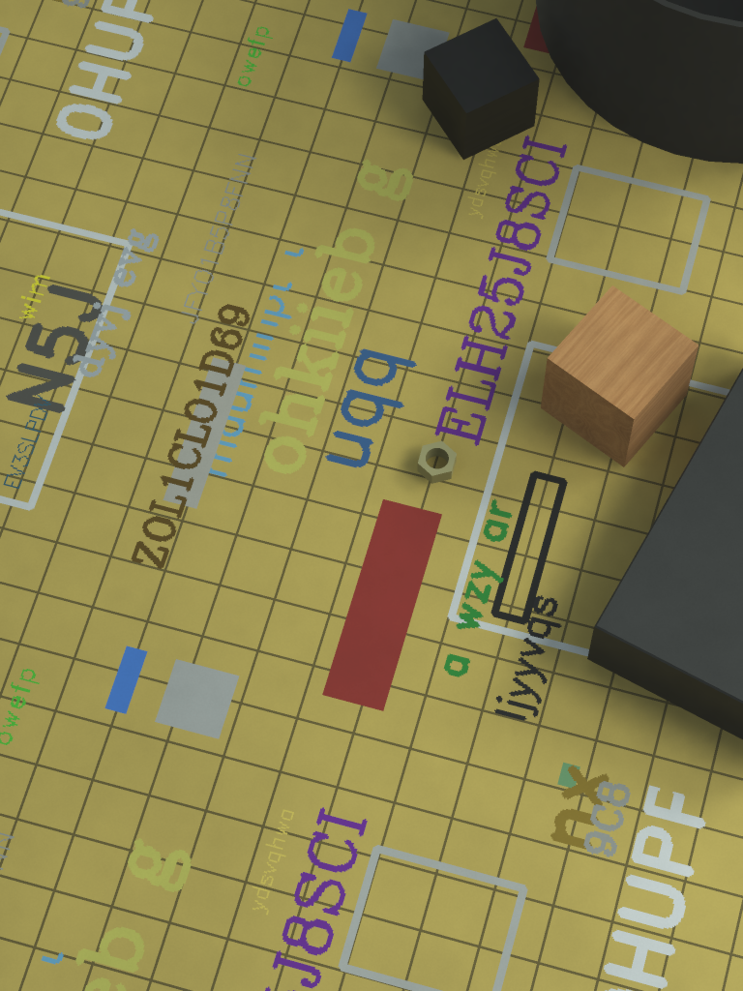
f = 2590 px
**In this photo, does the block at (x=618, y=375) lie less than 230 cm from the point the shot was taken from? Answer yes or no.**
Yes

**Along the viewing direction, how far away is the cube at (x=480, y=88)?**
Around 123.4 cm

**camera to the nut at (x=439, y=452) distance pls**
Around 119.1 cm

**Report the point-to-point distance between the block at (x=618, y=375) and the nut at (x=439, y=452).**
Around 9.2 cm

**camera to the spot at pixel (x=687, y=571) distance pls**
Around 112.8 cm

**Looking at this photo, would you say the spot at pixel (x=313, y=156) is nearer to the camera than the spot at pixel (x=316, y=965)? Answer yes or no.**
No

